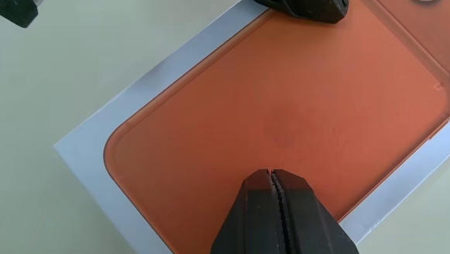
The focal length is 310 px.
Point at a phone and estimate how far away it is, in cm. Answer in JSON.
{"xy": [328, 104], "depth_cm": 10.8}
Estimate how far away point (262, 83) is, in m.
0.11
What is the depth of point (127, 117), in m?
0.10
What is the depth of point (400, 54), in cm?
11.4
